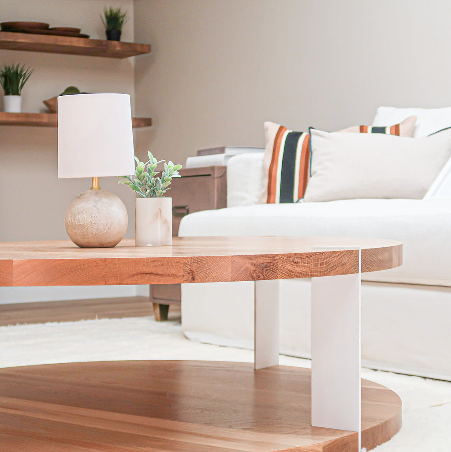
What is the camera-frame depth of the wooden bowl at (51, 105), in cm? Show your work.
Opposite edges: (55, 96), (55, 113)
True size across the view ≈ 10.9 cm
Size in pixels = 113 - 96 = 17 px
Focal length ≈ 650 px
Distance = focal length · true size / size in pixels = 650 · 10.9 / 17 = 416.8 cm
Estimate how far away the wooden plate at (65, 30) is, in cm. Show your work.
Opposite edges: (50, 27), (80, 31)
True size across the view ≈ 19.3 cm
Size in pixels = √((80 - 50)² + (31 - 27)²) = 30 px
Distance = focal length · true size / size in pixels = 650 · 19.3 / 30 = 418.2 cm
